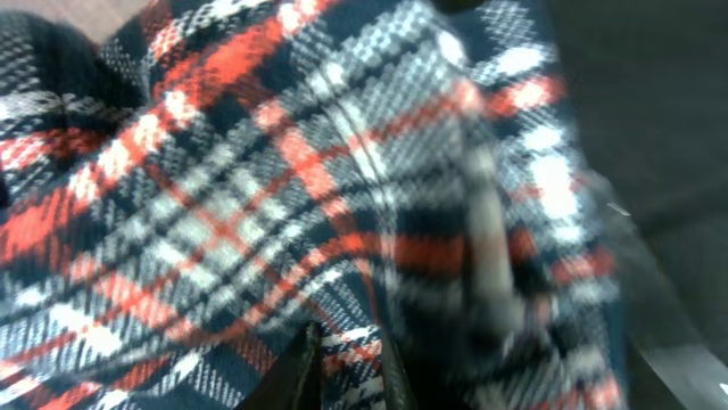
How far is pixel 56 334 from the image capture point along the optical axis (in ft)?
0.331

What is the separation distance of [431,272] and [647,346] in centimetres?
9.8

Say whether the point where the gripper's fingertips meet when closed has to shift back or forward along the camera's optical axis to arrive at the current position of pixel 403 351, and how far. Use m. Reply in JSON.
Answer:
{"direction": "back", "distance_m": 0.018}

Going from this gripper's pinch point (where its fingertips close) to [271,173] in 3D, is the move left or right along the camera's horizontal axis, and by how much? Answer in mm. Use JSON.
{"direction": "left", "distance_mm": 25}

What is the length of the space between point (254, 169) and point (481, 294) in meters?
0.069

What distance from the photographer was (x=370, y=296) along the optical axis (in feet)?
0.330

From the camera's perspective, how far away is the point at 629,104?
11.5cm

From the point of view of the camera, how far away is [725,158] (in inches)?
4.58

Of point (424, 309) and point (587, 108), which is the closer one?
point (424, 309)

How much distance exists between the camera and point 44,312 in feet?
0.325

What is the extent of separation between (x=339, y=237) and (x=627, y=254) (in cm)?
9.9

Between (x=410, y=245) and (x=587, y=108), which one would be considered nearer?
(x=410, y=245)

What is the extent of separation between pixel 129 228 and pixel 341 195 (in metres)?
0.059

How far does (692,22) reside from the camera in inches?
4.28

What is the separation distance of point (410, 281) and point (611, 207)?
79 millimetres

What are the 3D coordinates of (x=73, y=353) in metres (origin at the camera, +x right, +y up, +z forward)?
(-0.082, -0.043, 0.104)

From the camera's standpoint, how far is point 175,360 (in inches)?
4.40

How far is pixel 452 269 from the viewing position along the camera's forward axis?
0.300 ft

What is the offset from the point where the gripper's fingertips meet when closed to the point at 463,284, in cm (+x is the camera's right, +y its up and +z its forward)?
(2.6, 1.5, -0.4)

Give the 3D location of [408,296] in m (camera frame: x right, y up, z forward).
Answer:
(0.012, -0.023, 0.093)

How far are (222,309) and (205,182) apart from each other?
1.47 inches

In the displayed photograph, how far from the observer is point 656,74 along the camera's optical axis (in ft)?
0.369

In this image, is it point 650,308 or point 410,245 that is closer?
point 410,245

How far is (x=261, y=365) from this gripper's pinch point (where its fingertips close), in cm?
3.5

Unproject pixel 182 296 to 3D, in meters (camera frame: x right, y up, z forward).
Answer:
(-0.052, -0.027, 0.107)
